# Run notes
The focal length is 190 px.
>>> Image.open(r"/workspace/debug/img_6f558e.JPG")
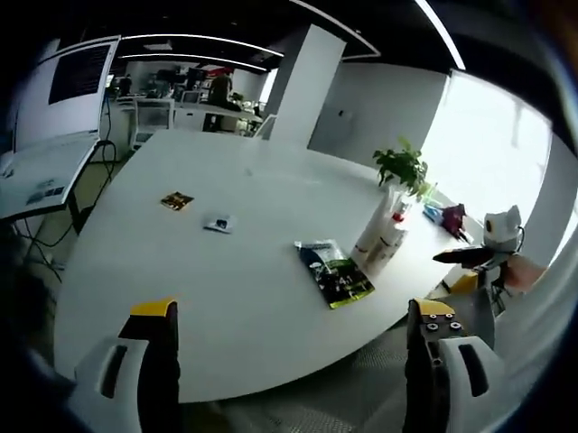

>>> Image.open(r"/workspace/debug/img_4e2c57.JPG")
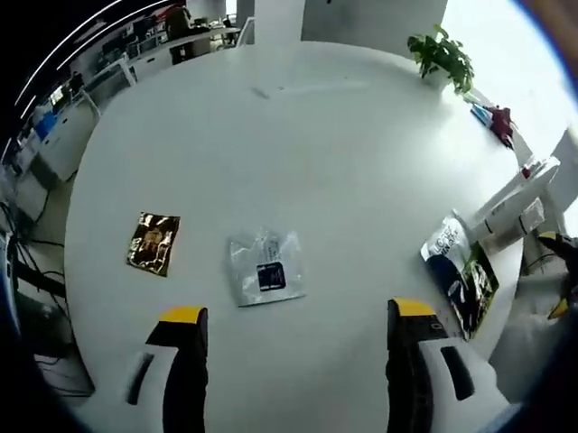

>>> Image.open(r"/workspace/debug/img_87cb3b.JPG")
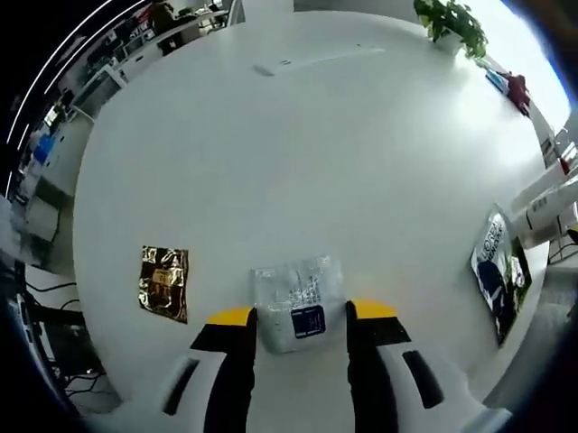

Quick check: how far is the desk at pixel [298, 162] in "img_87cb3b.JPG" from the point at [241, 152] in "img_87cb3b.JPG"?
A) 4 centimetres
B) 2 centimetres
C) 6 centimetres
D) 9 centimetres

C)

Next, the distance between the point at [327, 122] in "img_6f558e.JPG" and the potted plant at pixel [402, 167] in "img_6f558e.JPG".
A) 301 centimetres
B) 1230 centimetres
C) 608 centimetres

A)

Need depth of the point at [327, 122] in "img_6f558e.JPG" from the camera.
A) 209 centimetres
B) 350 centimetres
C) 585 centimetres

B)

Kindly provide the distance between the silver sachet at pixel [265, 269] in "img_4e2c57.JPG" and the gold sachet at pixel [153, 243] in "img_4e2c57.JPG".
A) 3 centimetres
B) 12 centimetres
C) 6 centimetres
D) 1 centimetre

B)

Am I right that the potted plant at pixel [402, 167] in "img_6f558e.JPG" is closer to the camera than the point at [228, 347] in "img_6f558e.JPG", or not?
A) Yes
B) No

B)

